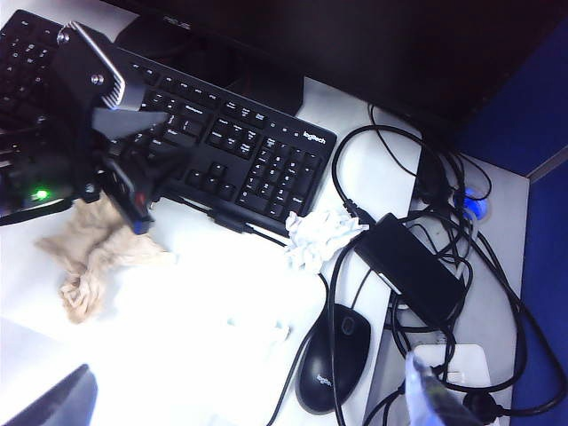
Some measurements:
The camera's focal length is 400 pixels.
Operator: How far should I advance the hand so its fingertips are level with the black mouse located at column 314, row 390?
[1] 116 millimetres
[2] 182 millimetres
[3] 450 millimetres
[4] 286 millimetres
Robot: [2] 182 millimetres
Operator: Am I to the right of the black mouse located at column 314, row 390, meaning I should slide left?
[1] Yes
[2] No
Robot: [2] No
